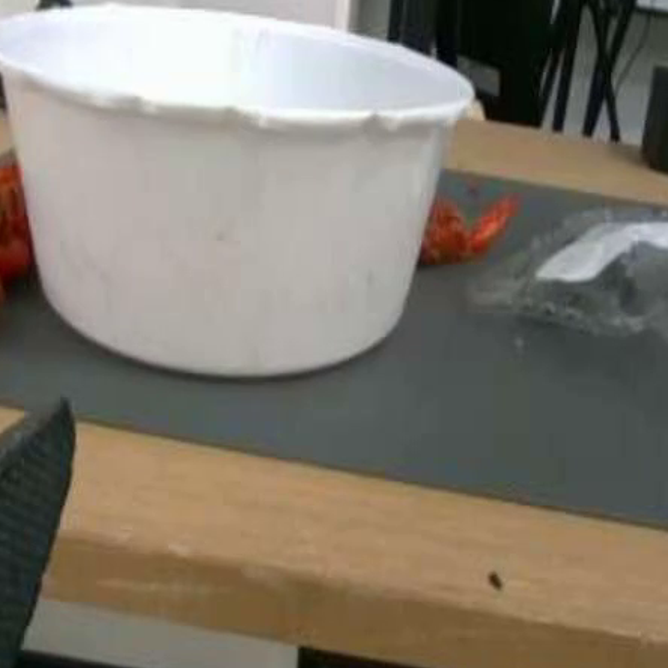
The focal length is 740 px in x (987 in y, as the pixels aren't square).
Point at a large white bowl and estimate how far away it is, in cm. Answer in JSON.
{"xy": [230, 172], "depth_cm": 26.8}
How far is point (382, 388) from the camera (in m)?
0.321
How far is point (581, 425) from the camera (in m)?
0.316
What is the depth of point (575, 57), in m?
2.492
